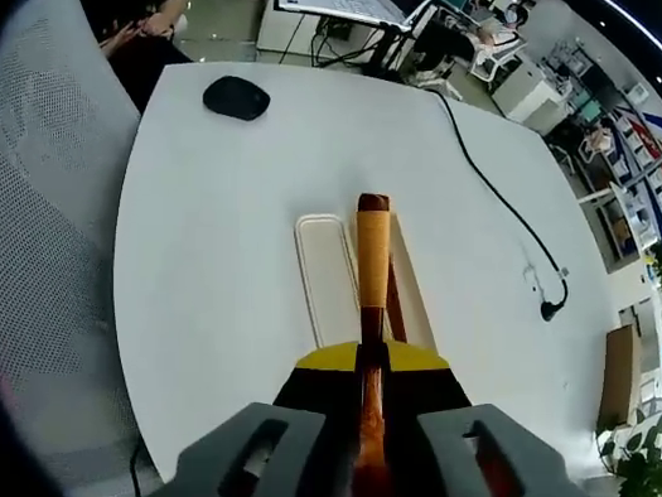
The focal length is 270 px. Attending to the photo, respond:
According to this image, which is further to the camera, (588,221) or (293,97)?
(588,221)

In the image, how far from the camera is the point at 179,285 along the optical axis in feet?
0.746

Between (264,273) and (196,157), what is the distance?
0.543 ft

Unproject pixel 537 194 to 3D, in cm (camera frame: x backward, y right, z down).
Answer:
(-51.5, 51.5, -12.6)

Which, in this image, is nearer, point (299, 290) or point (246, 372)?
point (246, 372)

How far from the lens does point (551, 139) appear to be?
287.8 cm

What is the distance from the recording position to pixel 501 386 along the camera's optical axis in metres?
0.281

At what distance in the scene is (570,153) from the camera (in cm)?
273.1

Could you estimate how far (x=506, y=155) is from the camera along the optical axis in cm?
52.8

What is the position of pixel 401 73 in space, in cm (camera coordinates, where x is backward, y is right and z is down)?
(-187.0, 56.4, -148.6)

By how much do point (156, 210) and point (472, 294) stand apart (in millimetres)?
404

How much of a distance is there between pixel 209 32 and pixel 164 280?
8.093 feet

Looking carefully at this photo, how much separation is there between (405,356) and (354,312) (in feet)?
0.581

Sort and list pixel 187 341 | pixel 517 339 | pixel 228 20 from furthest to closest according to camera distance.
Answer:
pixel 228 20 → pixel 517 339 → pixel 187 341

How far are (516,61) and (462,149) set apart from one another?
11.284 ft

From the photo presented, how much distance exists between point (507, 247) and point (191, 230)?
470mm

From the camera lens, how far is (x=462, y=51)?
1.486m

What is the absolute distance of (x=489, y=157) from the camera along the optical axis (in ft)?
1.611

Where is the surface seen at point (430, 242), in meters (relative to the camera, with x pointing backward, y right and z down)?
(-0.338, 0.132, -0.006)

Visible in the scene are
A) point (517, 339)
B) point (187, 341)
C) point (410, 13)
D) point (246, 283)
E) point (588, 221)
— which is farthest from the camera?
point (588, 221)

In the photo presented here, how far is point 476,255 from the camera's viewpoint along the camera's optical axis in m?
0.357

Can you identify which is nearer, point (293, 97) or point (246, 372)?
point (246, 372)

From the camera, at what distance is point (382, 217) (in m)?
0.128
